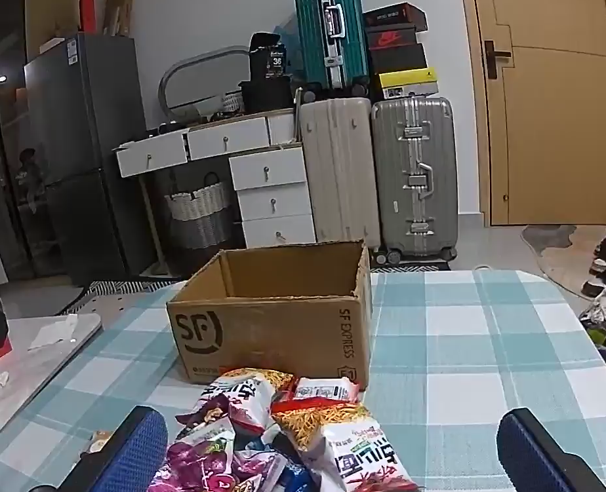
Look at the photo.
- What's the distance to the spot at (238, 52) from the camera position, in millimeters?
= 2197
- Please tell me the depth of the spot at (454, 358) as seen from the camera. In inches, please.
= 17.0
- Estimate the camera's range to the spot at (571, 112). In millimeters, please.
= 1859
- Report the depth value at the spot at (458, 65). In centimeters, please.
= 194.6
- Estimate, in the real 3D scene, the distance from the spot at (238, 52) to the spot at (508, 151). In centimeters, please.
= 166.4
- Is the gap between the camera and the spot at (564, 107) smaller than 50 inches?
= nope
